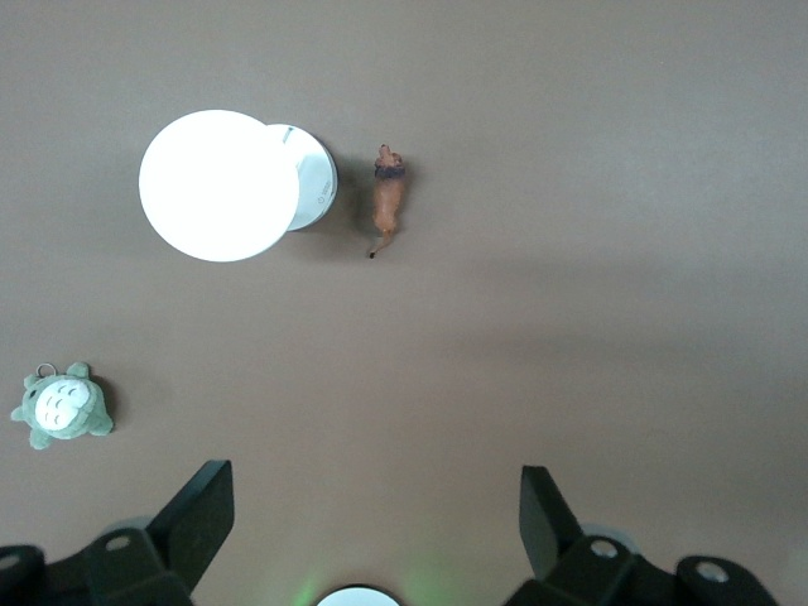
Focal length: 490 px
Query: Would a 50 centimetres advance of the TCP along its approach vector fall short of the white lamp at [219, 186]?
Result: no
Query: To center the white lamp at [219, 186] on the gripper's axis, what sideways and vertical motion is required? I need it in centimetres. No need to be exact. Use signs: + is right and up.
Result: [-13, +14]
